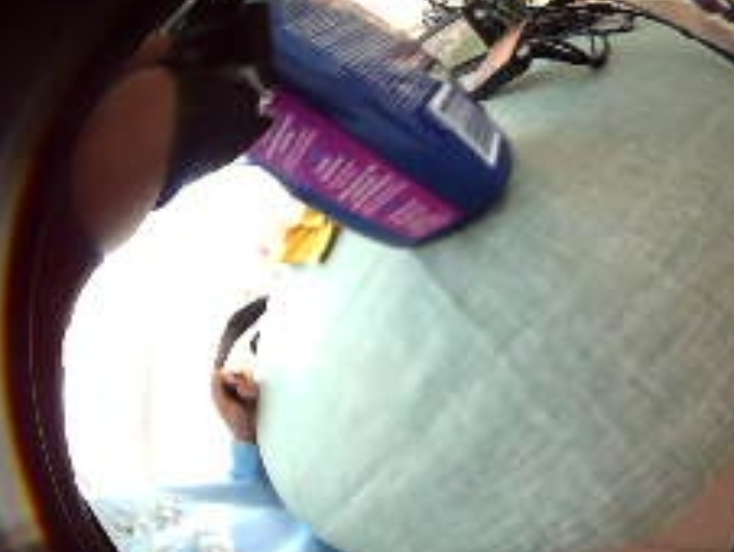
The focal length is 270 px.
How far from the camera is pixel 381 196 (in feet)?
0.39

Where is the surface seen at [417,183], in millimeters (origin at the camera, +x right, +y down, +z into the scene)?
(19, -40, 110)

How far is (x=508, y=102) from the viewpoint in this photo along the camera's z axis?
6.15 inches

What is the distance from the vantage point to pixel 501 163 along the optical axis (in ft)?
0.37

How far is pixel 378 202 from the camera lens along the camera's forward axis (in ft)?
0.40

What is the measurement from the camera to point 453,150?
104 millimetres

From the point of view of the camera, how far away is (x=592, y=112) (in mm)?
84

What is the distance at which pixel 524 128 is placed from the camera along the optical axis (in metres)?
0.12

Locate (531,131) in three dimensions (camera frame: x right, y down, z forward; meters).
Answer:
(0.083, -0.087, 0.117)

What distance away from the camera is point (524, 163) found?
0.358ft

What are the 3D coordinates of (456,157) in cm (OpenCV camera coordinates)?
(3.5, -5.3, 10.5)

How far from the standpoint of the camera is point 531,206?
0.09 meters
